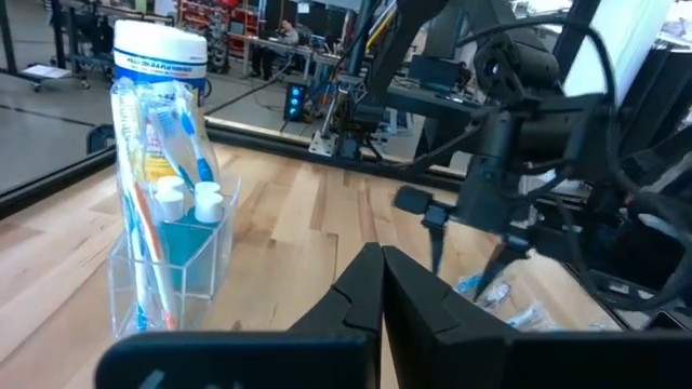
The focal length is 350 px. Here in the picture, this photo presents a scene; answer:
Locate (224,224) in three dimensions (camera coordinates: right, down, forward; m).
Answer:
(-0.081, 0.017, 0.227)

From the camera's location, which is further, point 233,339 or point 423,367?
point 423,367

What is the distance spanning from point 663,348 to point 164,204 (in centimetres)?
21.8

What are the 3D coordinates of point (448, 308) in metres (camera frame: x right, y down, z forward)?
(0.019, 0.021, 0.066)

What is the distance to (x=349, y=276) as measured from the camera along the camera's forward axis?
3.24 inches

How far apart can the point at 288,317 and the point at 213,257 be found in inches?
2.77

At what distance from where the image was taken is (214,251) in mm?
222

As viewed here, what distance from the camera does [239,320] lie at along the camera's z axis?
24.0 centimetres

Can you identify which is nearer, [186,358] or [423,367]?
[186,358]

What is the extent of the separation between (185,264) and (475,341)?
18.6 cm

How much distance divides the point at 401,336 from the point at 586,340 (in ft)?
0.161

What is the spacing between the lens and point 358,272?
0.084 metres

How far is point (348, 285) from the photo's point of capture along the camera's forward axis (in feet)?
0.250

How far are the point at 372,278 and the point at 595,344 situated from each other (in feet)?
0.164

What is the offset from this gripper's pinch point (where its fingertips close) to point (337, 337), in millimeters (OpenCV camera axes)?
(-11, -5, -74)

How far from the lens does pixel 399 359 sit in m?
0.082

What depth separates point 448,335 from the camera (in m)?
0.057

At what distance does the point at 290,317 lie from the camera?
0.828ft

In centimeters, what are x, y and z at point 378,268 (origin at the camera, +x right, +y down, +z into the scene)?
(0.7, 1.8, 8.7)

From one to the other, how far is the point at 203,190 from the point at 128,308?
3.55 inches

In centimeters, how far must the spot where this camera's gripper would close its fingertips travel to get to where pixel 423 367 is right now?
4.6

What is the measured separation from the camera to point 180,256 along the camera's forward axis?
204 mm
